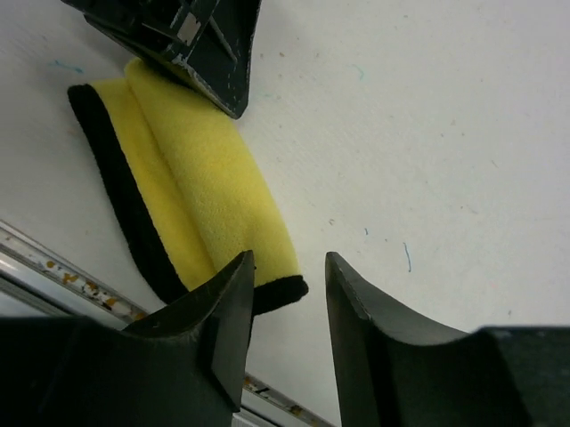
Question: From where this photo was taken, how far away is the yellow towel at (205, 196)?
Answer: 18.1cm or so.

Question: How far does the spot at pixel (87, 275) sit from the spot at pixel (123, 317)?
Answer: Close to 3.0cm.

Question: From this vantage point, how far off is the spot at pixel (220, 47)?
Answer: 16.8cm from the camera.

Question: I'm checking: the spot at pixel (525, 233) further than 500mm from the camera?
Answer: No

